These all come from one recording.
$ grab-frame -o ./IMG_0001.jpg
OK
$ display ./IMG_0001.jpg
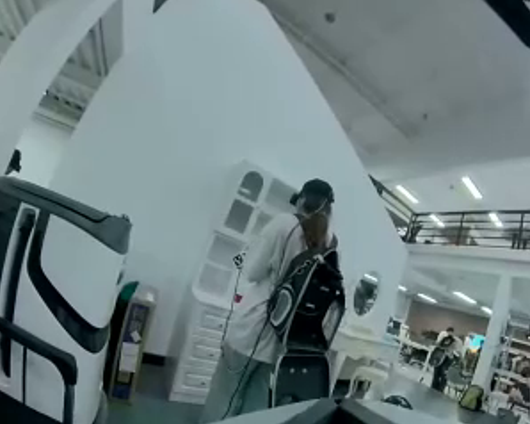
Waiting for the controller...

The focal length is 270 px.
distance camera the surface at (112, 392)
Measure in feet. ~4.5 ft
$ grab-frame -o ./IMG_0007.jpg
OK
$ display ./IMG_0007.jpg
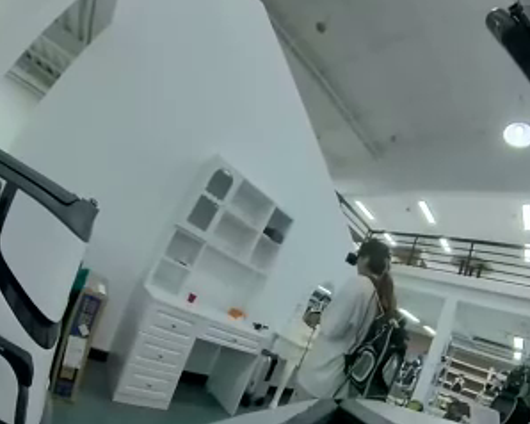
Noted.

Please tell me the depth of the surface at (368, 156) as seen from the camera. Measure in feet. ~21.8 ft
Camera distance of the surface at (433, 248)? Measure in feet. ~16.7 ft
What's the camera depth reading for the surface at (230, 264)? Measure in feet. ~8.0 ft
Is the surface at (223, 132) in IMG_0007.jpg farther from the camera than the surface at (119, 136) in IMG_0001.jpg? Yep
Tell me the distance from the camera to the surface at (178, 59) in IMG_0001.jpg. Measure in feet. ~7.7 ft
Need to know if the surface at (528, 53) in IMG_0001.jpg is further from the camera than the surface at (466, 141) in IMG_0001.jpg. Nope
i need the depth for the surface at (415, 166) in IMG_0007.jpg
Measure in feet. ~19.2 ft
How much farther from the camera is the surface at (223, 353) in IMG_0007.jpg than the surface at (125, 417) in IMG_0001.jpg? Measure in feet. 3.8 ft
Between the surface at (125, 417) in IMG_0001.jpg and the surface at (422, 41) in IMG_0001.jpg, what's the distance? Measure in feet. ~20.8 ft
